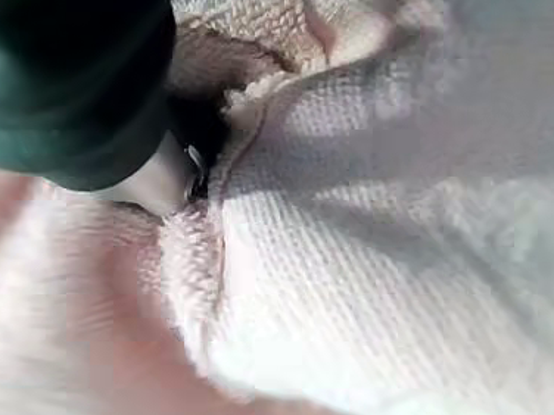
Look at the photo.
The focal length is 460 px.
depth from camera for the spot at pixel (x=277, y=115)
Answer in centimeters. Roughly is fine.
10 centimeters from the camera.

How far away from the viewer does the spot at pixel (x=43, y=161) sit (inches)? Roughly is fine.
3 inches.

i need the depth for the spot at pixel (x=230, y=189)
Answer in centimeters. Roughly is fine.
It's 9 centimeters away.

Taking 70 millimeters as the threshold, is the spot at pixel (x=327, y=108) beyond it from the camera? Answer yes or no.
Yes.

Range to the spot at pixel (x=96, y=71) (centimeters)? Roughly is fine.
Around 7 centimeters.

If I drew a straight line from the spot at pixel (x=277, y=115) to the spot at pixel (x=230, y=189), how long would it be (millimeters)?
Around 19 millimeters, point to point.

